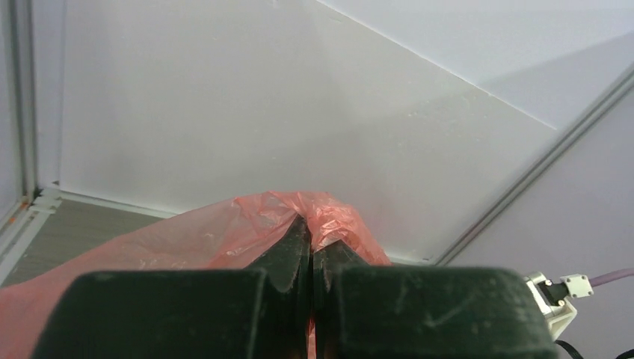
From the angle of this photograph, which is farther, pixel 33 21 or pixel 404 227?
pixel 404 227

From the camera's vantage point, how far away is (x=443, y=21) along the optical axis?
25.30 inches

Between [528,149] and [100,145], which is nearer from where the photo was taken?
[100,145]

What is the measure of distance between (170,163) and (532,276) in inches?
28.12

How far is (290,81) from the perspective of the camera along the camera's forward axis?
0.671 meters

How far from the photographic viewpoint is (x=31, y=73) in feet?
1.865

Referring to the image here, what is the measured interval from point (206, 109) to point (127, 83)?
0.500 feet

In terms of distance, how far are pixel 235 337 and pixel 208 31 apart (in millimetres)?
658

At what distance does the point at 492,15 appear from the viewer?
2.132 feet

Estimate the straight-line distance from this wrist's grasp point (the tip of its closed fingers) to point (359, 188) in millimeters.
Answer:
743

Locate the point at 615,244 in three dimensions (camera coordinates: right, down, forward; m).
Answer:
(0.679, 0.144, 0.727)

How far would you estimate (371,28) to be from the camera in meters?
0.630

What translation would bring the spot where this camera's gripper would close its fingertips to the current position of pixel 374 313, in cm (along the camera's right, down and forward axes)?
(0.8, -0.5, -11.8)

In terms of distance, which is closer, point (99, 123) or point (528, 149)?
point (99, 123)

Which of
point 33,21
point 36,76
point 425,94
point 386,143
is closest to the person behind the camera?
point 33,21

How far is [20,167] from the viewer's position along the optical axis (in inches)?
26.05

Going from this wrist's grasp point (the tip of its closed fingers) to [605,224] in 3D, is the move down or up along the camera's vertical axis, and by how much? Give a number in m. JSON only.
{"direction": "down", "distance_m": 0.082}

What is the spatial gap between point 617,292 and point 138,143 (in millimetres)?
1101

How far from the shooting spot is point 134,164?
2.403ft

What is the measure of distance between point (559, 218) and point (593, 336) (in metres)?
0.280

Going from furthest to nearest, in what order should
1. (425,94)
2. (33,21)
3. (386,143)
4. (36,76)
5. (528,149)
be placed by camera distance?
1. (528,149)
2. (386,143)
3. (425,94)
4. (36,76)
5. (33,21)

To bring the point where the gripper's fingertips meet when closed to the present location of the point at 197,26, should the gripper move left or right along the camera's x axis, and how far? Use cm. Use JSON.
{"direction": "left", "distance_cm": 21.4}

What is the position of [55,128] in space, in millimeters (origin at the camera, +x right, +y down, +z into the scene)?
(-533, -109, 651)

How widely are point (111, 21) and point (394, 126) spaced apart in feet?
1.984

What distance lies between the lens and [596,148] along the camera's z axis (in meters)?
0.810

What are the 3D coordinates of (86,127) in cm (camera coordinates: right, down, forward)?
(-47.9, -11.2, 66.4)

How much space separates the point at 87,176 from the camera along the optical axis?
0.734 m
